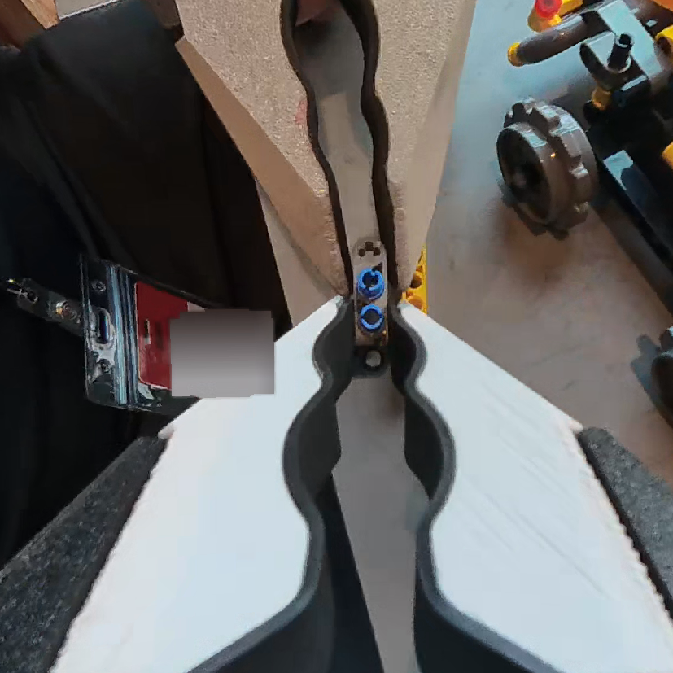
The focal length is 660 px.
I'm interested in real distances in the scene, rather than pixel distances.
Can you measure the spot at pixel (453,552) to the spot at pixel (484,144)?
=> 17.7 centimetres
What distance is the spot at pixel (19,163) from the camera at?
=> 33.5 centimetres
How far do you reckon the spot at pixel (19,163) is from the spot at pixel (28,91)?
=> 4.5 centimetres
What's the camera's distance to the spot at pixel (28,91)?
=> 35.4 centimetres
